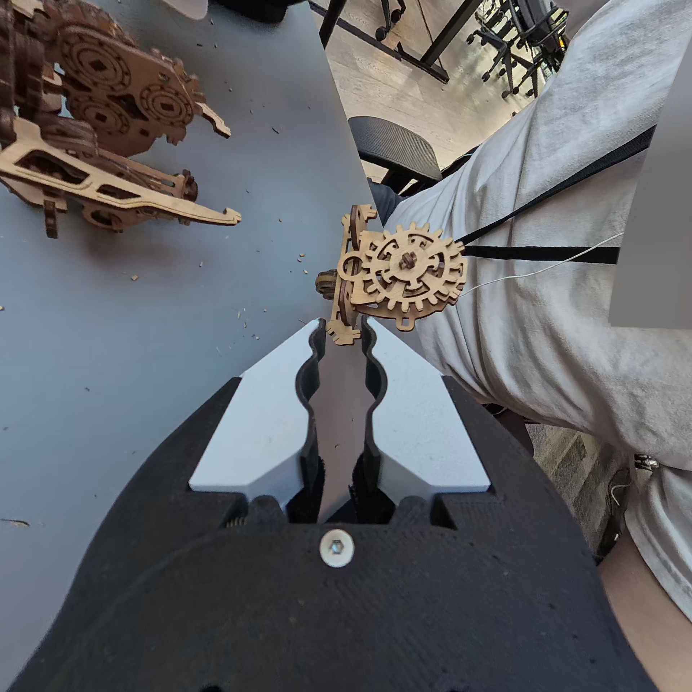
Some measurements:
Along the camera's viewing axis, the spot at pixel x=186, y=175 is 5.4 inches out.
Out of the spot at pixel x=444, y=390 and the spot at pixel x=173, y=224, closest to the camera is the spot at pixel x=444, y=390.
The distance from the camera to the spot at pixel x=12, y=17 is 3.4 inches.
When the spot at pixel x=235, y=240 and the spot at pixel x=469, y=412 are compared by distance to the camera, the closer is the spot at pixel x=469, y=412.
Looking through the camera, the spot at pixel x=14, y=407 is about 4.1 inches away.
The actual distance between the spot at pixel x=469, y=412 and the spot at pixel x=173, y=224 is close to 6.5 inches.
